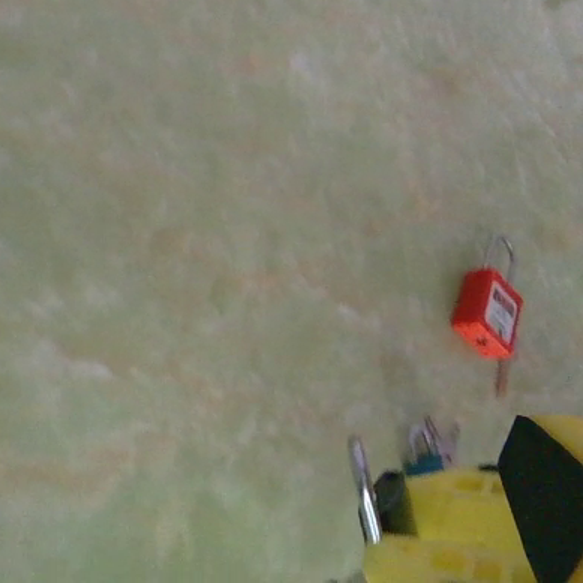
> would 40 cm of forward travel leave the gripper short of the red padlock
no
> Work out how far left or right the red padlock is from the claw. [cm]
right by 16.5
